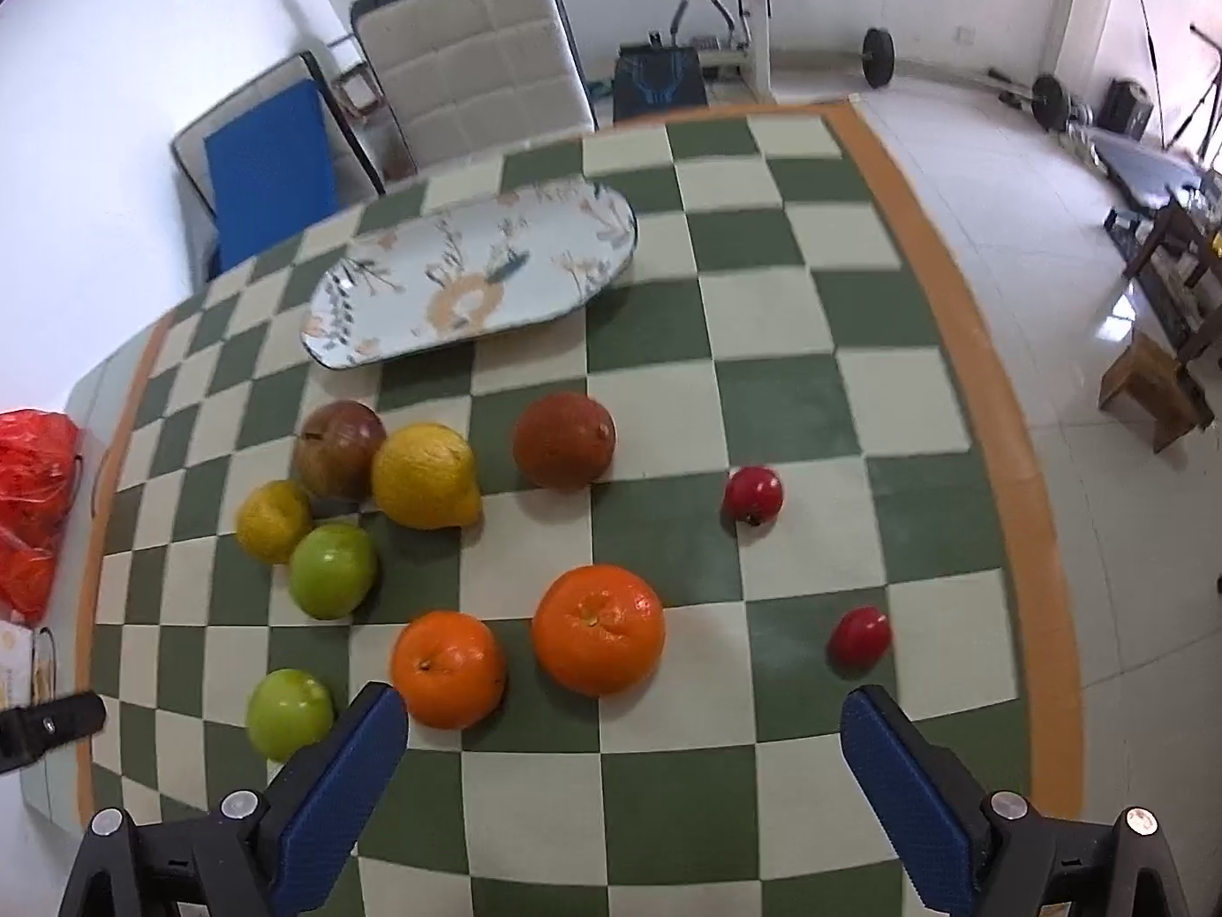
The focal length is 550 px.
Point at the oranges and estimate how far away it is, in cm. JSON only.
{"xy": [448, 668], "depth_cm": 25.2}
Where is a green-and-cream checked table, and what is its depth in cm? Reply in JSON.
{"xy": [803, 395], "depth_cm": 31.2}
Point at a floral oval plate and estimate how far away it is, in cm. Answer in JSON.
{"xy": [472, 275], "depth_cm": 37.8}
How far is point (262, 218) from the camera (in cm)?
78.3
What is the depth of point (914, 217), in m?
0.340
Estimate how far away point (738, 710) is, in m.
0.266
